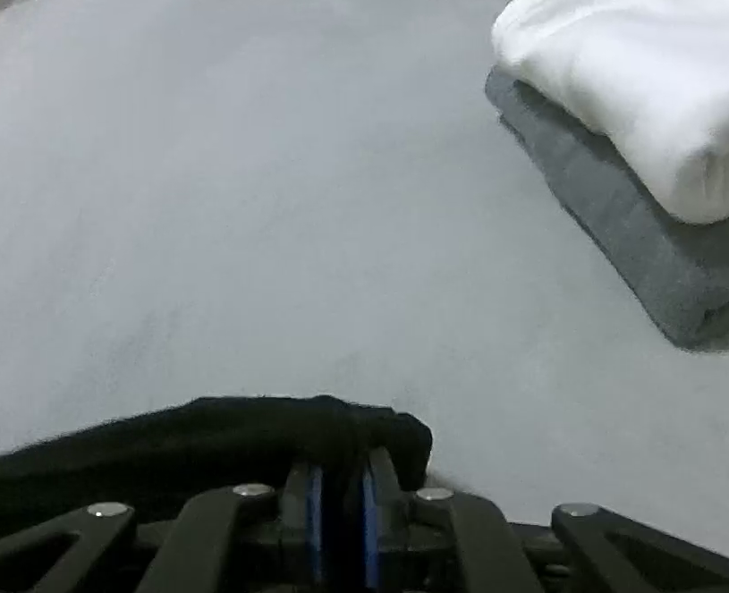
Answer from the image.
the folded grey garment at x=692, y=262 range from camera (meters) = 0.208
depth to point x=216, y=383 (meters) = 0.255
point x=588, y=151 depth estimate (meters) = 0.260
